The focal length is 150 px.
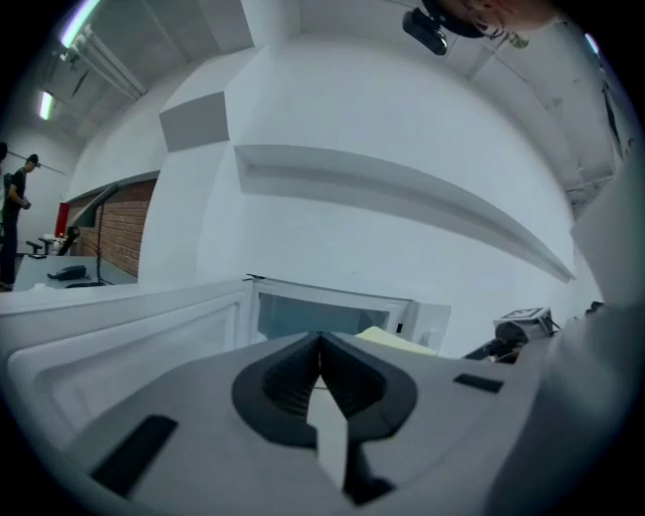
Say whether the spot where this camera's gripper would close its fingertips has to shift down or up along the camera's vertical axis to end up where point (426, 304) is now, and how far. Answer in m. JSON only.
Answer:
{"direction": "down", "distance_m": 0.041}

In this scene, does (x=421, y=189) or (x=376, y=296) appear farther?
(x=421, y=189)

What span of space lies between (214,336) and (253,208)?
57.4 centimetres

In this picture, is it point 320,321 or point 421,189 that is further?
point 421,189

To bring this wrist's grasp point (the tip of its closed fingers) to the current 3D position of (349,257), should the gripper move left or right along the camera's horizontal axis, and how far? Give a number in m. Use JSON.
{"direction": "right", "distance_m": 0.104}

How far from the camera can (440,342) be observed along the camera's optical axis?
26.4cm

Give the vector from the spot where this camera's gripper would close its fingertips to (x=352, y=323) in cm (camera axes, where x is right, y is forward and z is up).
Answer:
(9.8, 40.7, -18.0)

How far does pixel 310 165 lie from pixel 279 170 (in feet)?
0.492

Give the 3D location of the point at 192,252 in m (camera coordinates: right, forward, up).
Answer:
(-0.450, 0.435, 0.020)

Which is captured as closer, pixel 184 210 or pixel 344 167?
pixel 184 210

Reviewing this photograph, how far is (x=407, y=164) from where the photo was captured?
0.488 meters

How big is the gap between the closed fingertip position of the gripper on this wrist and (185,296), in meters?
0.164

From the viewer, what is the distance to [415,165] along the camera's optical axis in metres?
0.488

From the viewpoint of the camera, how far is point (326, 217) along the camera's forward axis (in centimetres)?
63.3

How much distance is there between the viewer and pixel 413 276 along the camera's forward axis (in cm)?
63.7

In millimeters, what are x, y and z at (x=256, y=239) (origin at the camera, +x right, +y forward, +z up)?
(-284, 621, 81)

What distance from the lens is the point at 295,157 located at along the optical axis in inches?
21.96

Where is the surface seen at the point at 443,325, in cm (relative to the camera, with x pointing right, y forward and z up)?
(26.5, 26.5, -14.7)

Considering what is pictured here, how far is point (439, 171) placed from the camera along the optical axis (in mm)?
490

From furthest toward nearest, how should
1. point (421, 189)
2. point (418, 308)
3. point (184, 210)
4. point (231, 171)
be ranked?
point (421, 189) > point (231, 171) > point (184, 210) > point (418, 308)

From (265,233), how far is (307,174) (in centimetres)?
32.5

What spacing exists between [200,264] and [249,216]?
292 mm

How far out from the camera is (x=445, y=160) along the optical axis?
0.490 m

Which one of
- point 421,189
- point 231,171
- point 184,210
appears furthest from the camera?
point 421,189

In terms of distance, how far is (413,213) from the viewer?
0.646 m

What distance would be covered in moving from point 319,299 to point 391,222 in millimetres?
531

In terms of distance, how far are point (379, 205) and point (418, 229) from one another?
224mm
